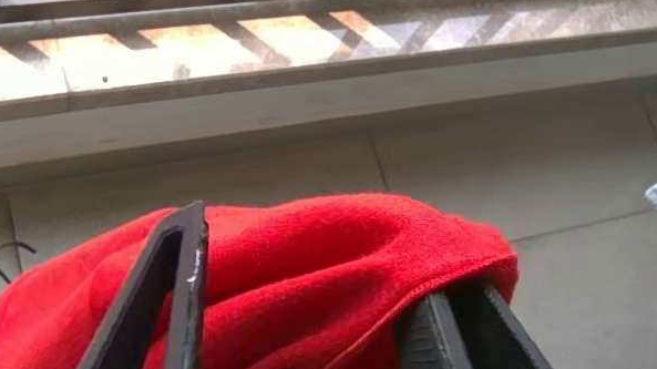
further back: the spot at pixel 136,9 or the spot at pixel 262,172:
the spot at pixel 262,172
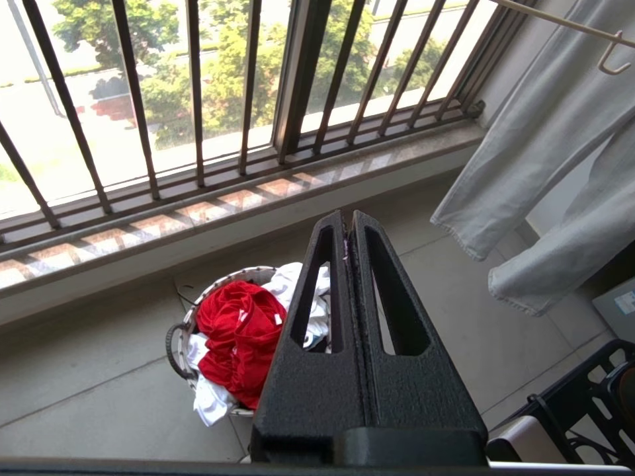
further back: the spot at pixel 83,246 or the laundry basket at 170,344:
the spot at pixel 83,246
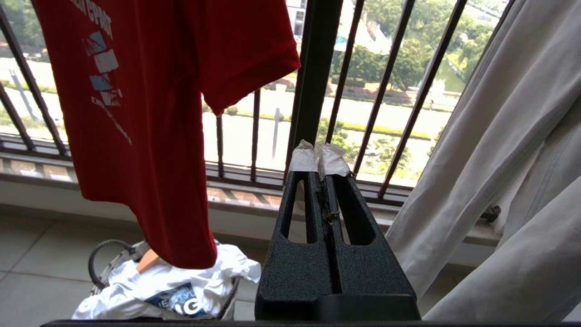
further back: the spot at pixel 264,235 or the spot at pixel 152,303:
the spot at pixel 264,235
